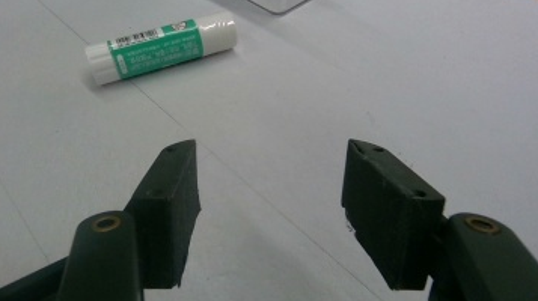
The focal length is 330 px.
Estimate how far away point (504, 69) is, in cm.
22.3
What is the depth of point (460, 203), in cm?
16.4
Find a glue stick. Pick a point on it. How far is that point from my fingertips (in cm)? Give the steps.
Where the fingertips would meet: at (267, 172), depth ≈ 11.2 cm
Glue stick: at (133, 54), depth ≈ 20.2 cm
Ahead = object depth − fingertip depth = 20.2 − 11.2 = 9.0 cm
Right of the fingertips ≈ -7.6 cm
Down from the fingertips ≈ -6.6 cm
Total distance = √(ahead² + right² + down²) = √(9.0² + (-7.6)² + (-6.6)²) = 13.5 cm
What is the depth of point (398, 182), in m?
0.077
